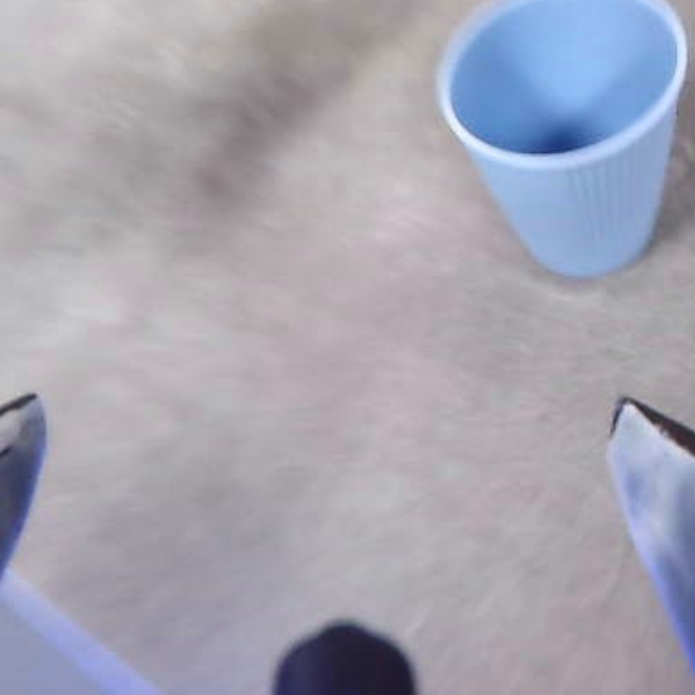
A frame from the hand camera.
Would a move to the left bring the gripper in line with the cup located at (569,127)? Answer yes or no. No
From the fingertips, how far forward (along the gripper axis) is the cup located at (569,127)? Approx. 23.0 cm
